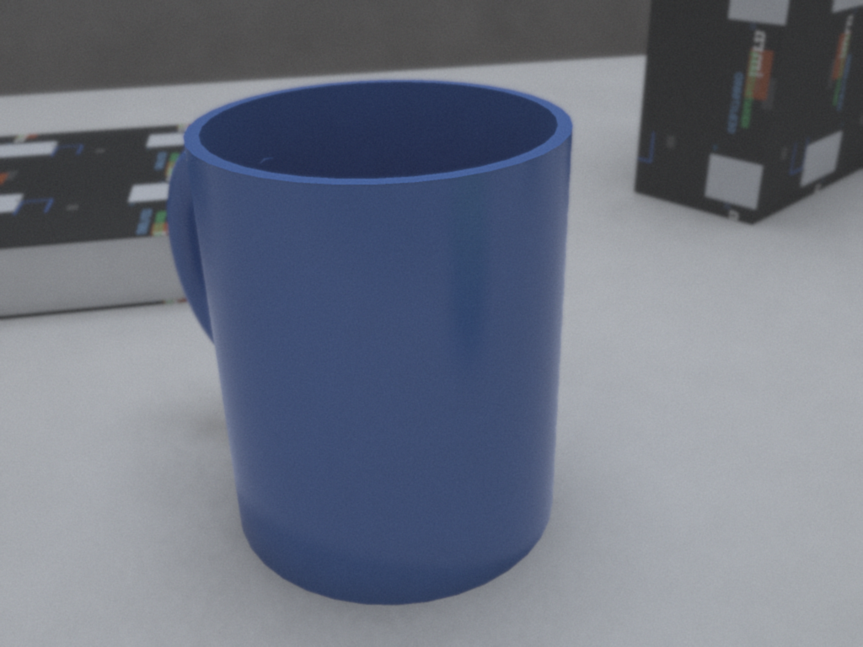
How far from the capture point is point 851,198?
403 millimetres

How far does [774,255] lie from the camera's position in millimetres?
348

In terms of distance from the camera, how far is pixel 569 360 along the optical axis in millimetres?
279

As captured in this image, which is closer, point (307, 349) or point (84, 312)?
point (307, 349)

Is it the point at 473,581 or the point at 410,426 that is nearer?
the point at 410,426

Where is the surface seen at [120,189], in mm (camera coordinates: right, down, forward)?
(-122, -53, 350)

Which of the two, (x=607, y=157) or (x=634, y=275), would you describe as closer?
(x=634, y=275)

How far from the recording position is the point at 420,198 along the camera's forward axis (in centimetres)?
14.8

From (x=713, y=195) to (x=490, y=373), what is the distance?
249mm

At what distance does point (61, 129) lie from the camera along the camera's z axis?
532 millimetres

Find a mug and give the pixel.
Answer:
(383, 324)

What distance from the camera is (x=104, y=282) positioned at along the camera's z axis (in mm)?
314

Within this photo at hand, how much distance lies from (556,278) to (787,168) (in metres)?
0.243

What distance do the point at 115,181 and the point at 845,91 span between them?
31.4cm

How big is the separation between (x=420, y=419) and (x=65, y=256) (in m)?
0.190

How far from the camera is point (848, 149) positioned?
417 millimetres

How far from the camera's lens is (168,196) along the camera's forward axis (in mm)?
229

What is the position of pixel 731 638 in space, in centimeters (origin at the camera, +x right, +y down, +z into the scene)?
(6.0, 6.3, 18.0)
